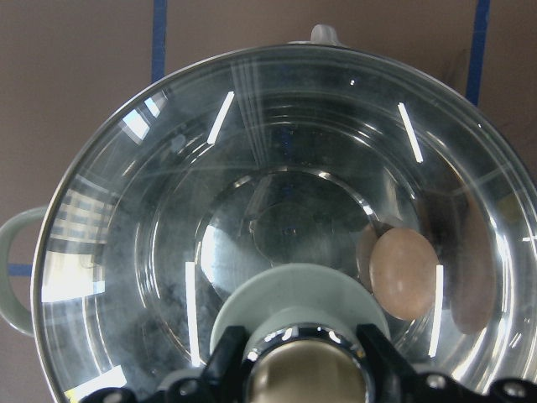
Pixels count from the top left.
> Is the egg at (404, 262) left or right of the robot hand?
right
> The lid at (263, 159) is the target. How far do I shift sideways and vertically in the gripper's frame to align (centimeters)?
left 1.6 centimeters, up 7.7 centimeters
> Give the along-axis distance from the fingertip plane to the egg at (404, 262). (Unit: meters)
about 0.078 meters
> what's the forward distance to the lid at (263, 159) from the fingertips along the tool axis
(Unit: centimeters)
about 8.9 centimeters
